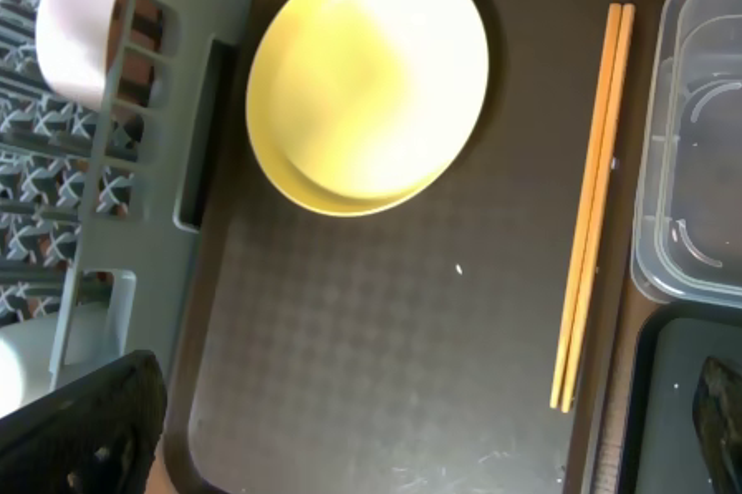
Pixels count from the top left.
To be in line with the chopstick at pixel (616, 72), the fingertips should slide 0.112 m to the right.
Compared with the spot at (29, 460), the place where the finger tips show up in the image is higher.
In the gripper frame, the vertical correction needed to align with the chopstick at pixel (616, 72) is 0.011 m up.
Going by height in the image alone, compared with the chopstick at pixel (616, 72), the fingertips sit lower.
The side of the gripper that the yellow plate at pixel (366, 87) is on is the left.
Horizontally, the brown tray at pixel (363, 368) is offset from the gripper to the left.
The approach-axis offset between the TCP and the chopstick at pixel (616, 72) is 0.247 m.
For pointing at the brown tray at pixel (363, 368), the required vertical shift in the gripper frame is down.
